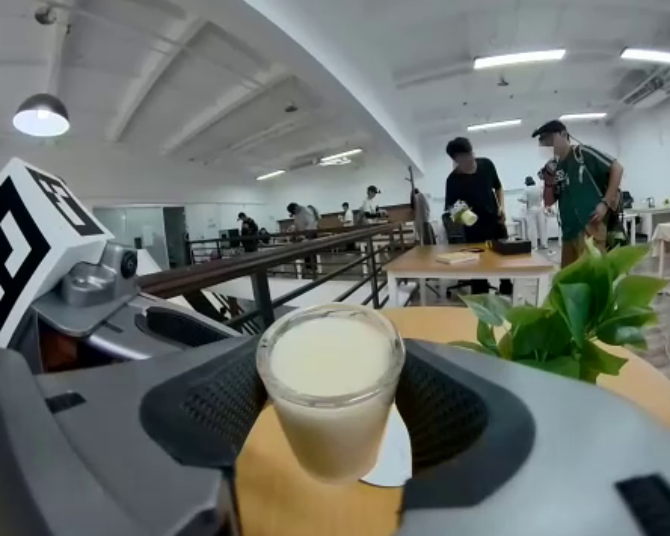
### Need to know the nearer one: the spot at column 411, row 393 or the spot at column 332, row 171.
Comparing the spot at column 411, row 393 with the spot at column 332, row 171, the nearer to the camera is the spot at column 411, row 393.

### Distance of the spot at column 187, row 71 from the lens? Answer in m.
The distance between the lens and the spot at column 187, row 71 is 2.41 m.

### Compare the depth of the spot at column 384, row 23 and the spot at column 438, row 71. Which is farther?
Of the spot at column 384, row 23 and the spot at column 438, row 71, the more remote from the camera is the spot at column 438, row 71.

